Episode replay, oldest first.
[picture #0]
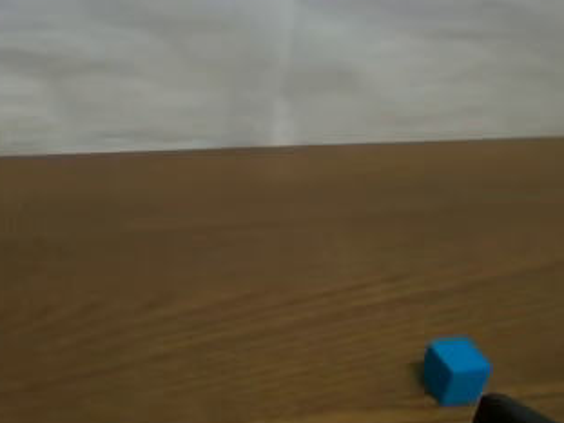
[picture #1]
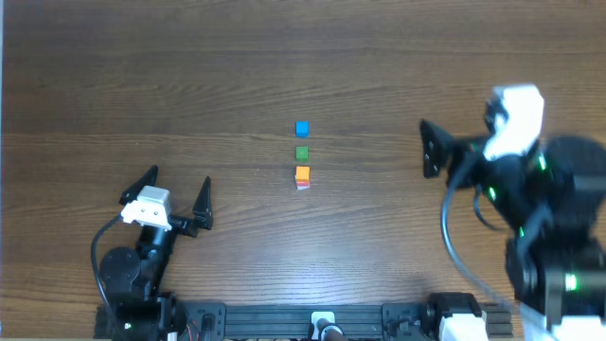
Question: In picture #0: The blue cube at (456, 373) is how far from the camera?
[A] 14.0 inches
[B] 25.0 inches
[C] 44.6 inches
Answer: [A] 14.0 inches

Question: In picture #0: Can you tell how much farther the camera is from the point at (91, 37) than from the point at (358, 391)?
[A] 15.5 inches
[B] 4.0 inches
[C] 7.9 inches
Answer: [C] 7.9 inches

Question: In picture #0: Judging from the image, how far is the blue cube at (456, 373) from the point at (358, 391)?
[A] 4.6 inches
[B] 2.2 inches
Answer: [B] 2.2 inches

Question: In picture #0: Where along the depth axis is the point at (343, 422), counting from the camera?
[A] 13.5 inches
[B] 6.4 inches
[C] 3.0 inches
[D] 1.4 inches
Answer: [A] 13.5 inches

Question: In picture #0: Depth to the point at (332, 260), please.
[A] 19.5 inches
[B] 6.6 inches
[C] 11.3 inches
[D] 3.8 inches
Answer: [A] 19.5 inches

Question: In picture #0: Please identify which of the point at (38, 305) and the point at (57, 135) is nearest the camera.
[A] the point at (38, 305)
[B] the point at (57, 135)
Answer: [A] the point at (38, 305)

